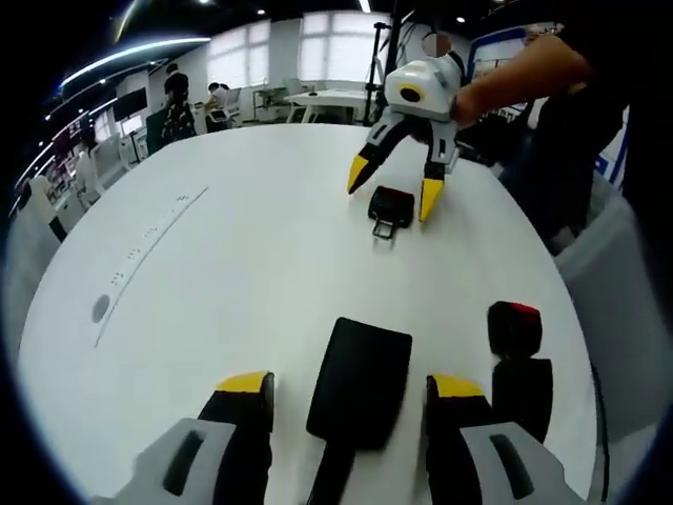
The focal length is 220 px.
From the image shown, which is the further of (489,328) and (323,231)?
(323,231)

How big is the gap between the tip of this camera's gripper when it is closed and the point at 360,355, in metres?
0.012

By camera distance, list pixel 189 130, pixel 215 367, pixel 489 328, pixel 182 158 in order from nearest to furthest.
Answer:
pixel 215 367
pixel 489 328
pixel 182 158
pixel 189 130

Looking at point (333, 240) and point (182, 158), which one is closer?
point (333, 240)

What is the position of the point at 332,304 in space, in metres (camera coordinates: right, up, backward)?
(-0.013, -0.027, -0.177)

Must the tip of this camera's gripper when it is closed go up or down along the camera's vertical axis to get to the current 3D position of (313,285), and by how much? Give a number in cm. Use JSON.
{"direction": "up", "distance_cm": 4.6}

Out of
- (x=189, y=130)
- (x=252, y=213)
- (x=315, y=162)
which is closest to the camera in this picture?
(x=252, y=213)

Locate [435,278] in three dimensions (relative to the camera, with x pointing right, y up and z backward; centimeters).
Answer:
(8.3, -0.7, -20.1)

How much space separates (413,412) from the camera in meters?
0.124

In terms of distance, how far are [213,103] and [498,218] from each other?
4002mm

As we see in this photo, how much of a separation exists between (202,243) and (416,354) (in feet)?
0.802

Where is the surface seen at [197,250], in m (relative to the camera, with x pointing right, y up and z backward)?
(-0.168, 0.022, -0.206)

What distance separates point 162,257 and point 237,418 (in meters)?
0.235

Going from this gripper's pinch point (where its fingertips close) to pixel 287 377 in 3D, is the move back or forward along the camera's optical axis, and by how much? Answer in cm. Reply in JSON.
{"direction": "forward", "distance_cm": 2.1}

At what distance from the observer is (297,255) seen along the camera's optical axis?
210 mm

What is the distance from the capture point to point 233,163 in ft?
1.196

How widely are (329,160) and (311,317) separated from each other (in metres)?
0.307

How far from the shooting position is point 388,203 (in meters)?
0.231

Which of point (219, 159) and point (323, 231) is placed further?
point (219, 159)

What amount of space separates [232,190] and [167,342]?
238 mm

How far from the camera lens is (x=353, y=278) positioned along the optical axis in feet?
0.642

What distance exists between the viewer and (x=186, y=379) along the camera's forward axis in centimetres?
12.2

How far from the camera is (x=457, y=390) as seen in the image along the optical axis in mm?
88

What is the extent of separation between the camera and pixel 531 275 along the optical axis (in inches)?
8.50

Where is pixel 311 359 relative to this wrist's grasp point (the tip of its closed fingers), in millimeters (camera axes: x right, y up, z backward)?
(-29, -3, -31)

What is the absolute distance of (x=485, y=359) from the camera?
149 millimetres

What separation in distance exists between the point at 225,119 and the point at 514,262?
3886mm
